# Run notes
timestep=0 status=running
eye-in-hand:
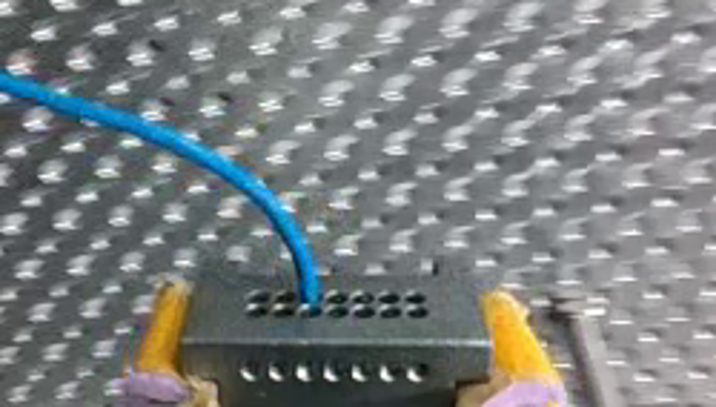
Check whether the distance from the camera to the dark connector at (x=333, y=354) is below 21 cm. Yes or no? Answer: Yes
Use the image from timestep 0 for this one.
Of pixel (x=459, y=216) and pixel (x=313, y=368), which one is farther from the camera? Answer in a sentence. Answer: Pixel (x=459, y=216) is farther.
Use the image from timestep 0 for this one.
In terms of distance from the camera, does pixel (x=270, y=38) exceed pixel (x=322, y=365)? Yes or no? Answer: Yes
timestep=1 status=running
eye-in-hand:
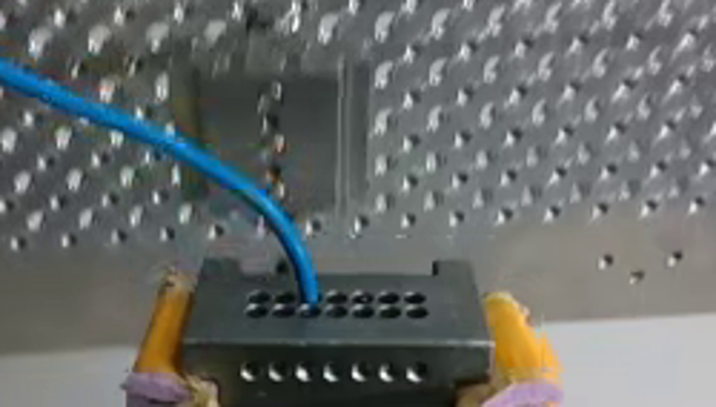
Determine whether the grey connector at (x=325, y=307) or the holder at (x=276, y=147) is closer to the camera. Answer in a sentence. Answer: The grey connector sits closer.
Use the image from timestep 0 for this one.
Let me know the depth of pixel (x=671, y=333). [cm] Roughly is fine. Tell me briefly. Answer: 33 cm or so.
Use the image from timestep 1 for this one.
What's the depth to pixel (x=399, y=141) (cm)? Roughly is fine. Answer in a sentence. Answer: Its depth is about 33 cm.
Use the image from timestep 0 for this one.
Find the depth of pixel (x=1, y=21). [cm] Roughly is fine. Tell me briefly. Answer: Roughly 27 cm from the viewpoint.
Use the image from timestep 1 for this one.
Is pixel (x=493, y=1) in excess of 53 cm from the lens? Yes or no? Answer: No
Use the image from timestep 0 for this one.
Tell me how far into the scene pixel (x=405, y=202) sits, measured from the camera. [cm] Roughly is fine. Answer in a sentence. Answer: Pixel (x=405, y=202) sits about 30 cm away.
